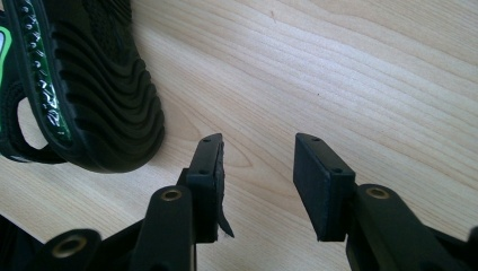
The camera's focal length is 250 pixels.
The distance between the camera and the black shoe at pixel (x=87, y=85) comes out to eleven centimetres.
